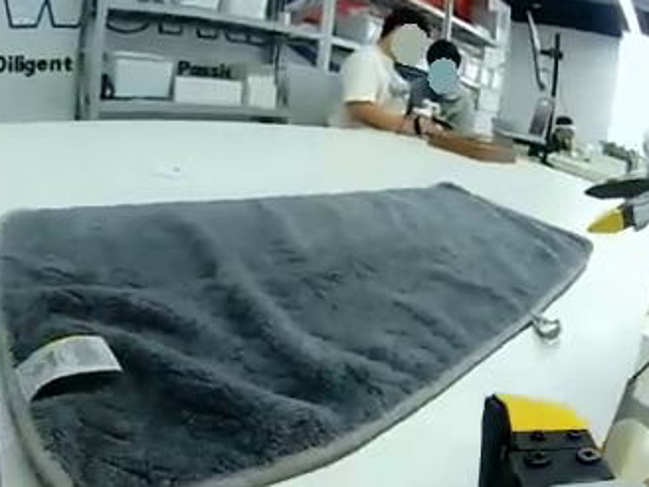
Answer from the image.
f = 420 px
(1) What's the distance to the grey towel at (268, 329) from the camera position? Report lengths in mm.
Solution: 244mm
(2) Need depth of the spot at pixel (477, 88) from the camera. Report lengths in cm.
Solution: 446.6cm
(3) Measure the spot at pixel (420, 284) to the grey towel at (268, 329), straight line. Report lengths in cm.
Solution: 15.9cm
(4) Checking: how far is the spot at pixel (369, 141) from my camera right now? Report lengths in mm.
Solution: 1311mm
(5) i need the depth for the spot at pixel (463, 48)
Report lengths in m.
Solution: 4.410m
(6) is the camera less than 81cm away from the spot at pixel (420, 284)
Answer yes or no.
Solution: Yes
